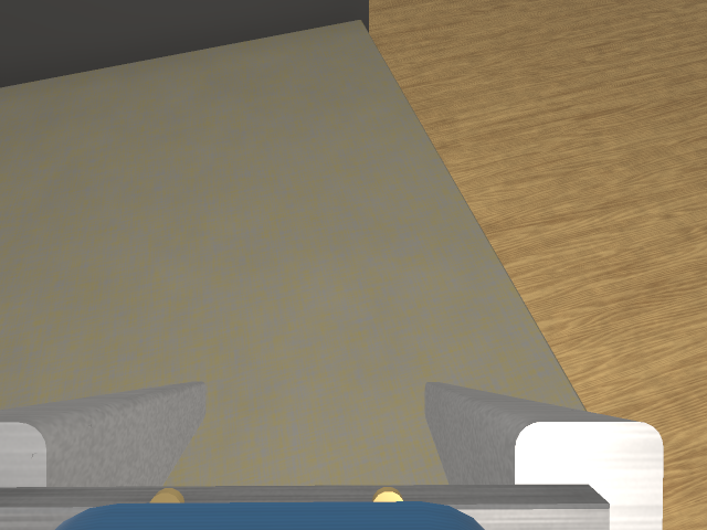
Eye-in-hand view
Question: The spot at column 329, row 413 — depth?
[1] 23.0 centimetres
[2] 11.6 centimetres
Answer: 1

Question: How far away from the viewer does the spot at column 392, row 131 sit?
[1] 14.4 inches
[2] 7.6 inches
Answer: 1

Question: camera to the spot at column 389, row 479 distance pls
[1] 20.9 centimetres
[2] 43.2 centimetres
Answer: 1

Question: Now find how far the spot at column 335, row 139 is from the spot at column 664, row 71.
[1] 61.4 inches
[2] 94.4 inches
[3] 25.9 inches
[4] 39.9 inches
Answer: 2

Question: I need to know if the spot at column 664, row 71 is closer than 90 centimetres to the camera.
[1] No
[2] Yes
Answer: 1

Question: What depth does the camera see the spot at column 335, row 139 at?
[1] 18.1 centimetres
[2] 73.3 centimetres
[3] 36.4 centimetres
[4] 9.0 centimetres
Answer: 3

